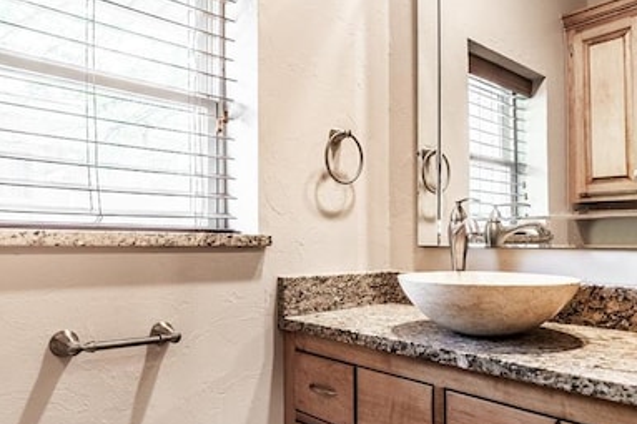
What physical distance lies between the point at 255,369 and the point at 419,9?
1.13 m

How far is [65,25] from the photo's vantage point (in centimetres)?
113

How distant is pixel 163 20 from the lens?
1238 mm

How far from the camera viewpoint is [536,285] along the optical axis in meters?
0.89

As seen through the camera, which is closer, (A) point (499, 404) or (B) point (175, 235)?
(A) point (499, 404)

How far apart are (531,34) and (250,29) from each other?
702 mm

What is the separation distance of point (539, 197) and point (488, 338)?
45cm

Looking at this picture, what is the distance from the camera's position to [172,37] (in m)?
1.29

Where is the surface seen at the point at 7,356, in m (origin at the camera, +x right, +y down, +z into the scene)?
(-0.56, 0.26, 0.94)

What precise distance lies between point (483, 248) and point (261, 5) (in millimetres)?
848

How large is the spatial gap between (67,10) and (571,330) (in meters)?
1.26

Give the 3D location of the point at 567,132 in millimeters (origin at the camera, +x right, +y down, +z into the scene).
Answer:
(593, -187, 1199)

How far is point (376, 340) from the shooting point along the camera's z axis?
3.32 ft

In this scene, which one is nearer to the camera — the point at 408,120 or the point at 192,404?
the point at 192,404

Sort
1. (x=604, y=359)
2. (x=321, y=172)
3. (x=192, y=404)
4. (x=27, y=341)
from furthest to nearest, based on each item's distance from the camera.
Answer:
(x=321, y=172) > (x=192, y=404) > (x=27, y=341) > (x=604, y=359)

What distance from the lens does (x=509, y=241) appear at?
1.31 metres

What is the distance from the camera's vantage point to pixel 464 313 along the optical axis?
920mm

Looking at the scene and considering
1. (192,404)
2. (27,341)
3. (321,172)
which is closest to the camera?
(27,341)

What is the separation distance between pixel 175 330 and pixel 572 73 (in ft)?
3.55

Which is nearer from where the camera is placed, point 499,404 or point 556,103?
point 499,404

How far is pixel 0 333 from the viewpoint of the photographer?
3.08 ft

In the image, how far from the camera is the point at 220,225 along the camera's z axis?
52.3 inches

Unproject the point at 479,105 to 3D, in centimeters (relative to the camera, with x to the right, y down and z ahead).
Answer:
(45, -29, 141)
